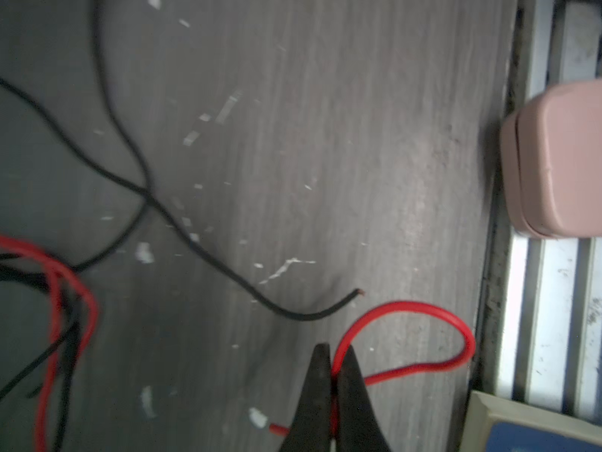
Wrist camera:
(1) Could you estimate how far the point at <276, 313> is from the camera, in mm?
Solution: Close to 144 mm.
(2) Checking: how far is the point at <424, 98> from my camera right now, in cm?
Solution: 13.8 cm from the camera.
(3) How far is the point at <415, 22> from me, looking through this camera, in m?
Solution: 0.138 m.
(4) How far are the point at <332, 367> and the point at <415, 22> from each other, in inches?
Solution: 6.9 in
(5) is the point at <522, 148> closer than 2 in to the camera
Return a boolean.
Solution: false
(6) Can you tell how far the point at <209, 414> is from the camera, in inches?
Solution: Approximately 5.7 in.
